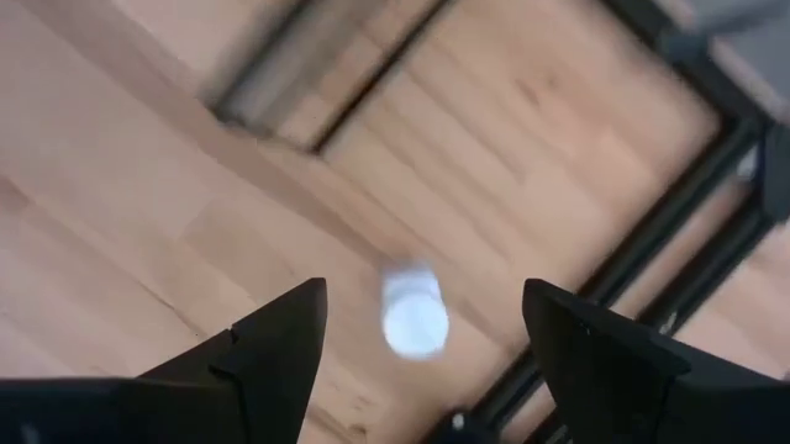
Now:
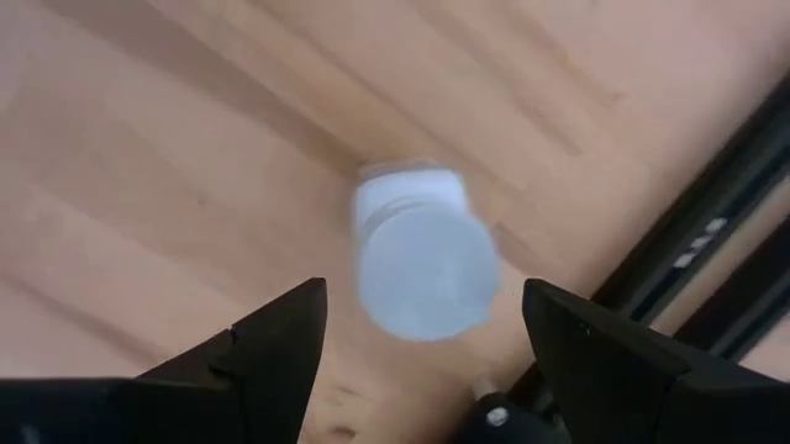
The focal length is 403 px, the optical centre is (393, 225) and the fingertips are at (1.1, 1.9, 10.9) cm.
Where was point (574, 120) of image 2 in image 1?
[510, 241]
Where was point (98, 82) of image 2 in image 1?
[245, 206]
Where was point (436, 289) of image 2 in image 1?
[423, 330]
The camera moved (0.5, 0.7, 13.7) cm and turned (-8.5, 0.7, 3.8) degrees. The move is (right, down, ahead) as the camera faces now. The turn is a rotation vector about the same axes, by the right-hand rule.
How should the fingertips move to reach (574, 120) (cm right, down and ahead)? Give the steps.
Same point in image 1: (510, 241)
Lens distortion: small
Corrected for the turn = (510, 241) rotated by (8.5, -0.7, -3.8) degrees = (504, 173)
Shift in x = 504 - 574 = -70 px
Pixels from centre = 504 - 393 = 111 px
Depth = (focal length * move right - pixels from centre * move ahead) / shift = (403 * 0.5 - 111 * 13.7) / (-70) = (201.5 - 1520.7) / (-70) = -1319.2 / (-70) = 18.8 cm
Right of the camera = (x - centre x) * depth / focal length = (574 - 393) * 18.8 / 403 = 8.4 cm
Down from the camera = (y - centre y) * depth / focal length = (120 - 225) * 18.8 / 403 = -4.9 cm
From the fingertips = (right, down, depth) - fingertips = (8.4, -4.9, 18.8) - (1.1, 1.9, 10.9) = (7.3, -6.8, 7.9) cm
Would closing now pinch that exact spot? no
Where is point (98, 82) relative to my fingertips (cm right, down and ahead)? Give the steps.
Same point in image 1: (245, 206)
Lens distortion: small
Corrected for the turn = (245, 206) rotated by (8.5, -0.7, -3.8) degrees = (234, 155)
Shift in x = 234 - 98 = 136 px
Pixels from centre = 234 - 393 = -159 px
Depth = (focal length * move right - pixels from centre * move ahead) / shift = (403 * 0.5 - (-159) * 13.7) / 136 = (201.5 - (-2178.3)) / 136 = 2379.8 / 136 = 17.5 cm
Right of the camera: about -13.0 cm
Down from the camera: about -6.3 cm
From the fingertips = (right, down, depth) - fingertips = (-13.0, -6.3, 17.5) - (1.1, 1.9, 10.9) = (-14.1, -8.2, 6.6) cm
Would closing now pinch that exact spot? no
